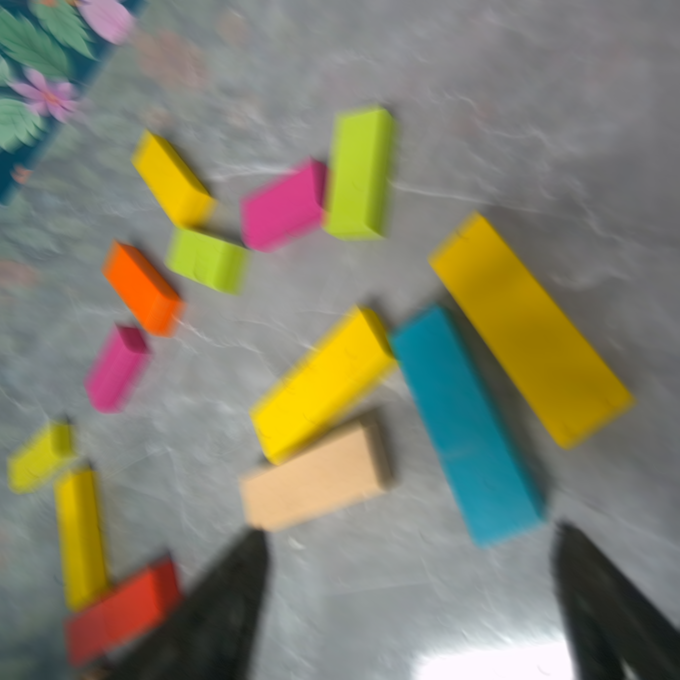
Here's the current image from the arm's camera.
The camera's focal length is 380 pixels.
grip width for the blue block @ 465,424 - 3.0 cm
